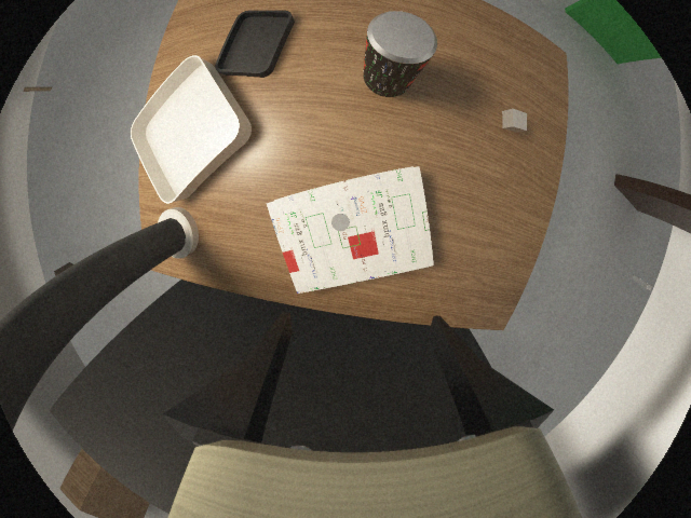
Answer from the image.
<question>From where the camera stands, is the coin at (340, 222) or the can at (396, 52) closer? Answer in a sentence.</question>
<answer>Out of the coin at (340, 222) and the can at (396, 52), closest to the camera is the can.</answer>
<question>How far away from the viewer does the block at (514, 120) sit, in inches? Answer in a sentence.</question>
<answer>The camera depth at the block at (514, 120) is 9.0 inches.</answer>
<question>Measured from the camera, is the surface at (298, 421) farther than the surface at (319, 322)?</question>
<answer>No.</answer>
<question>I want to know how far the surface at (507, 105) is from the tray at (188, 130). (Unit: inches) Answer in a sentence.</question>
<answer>Between the surface at (507, 105) and the tray at (188, 130), the distance is 19.9 inches.</answer>
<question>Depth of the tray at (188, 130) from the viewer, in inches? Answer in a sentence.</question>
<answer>Looking through the camera, the tray at (188, 130) is about 10.7 inches away.</answer>
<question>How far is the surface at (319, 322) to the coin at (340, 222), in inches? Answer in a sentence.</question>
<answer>The distance separating the surface at (319, 322) and the coin at (340, 222) is roughly 11.0 inches.</answer>
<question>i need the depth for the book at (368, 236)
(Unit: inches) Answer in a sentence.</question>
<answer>The book at (368, 236) lies at roughly 11.9 inches from the camera.</answer>
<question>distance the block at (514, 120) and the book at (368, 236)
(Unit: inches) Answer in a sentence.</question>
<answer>The direct distance between the block at (514, 120) and the book at (368, 236) works out to 11.0 inches.</answer>
